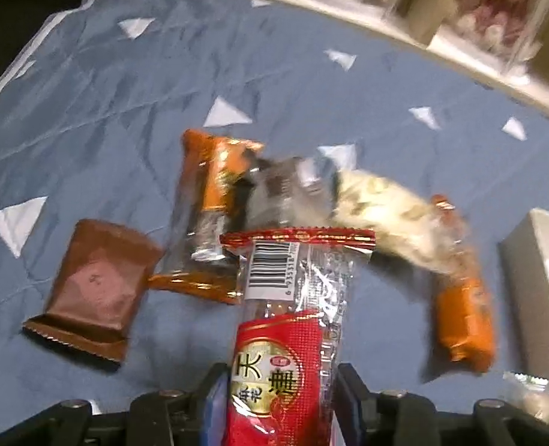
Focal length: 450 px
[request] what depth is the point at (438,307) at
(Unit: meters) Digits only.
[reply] 0.302
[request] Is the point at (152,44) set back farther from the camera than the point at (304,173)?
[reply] yep
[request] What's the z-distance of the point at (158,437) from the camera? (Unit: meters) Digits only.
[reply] 0.078
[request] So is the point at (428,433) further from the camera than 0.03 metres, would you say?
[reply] yep
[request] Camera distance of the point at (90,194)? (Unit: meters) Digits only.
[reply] 0.269
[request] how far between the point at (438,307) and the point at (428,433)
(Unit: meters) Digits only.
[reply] 0.239
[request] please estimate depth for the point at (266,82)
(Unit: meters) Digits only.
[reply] 0.401
